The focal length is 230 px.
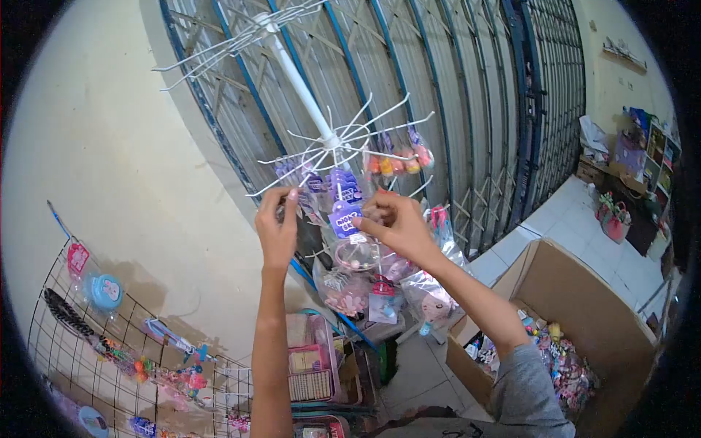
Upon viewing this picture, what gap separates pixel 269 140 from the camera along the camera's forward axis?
28.39 inches

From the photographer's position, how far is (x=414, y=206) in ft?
0.83

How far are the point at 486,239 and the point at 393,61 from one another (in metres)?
1.34

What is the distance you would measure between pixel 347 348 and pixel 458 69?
1334 mm

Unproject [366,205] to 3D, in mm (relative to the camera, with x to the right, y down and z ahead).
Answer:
(26, -10, 276)

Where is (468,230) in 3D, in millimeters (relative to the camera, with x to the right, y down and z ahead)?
(772, 102, 1257)

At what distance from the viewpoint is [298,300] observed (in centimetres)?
88.0

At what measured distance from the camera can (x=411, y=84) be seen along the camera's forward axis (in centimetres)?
75.0

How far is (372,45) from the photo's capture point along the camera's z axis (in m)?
0.61

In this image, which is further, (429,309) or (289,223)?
(429,309)

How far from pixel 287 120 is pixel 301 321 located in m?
0.74

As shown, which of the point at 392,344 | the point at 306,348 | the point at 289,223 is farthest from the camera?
the point at 392,344

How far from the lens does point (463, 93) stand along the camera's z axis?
2.458 feet

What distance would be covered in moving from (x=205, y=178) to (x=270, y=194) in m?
0.41

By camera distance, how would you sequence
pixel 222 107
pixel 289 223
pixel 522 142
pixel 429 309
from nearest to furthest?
pixel 289 223, pixel 429 309, pixel 222 107, pixel 522 142

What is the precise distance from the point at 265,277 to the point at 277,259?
1.42 inches

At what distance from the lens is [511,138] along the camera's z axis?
0.95m

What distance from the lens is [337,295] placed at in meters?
0.53

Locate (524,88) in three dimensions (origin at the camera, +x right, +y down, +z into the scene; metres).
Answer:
(0.955, -0.672, 0.768)

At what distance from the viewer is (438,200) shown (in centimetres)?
109.2

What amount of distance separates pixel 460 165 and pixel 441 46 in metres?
0.58

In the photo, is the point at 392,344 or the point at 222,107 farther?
the point at 392,344

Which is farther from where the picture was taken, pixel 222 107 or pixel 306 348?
pixel 306 348
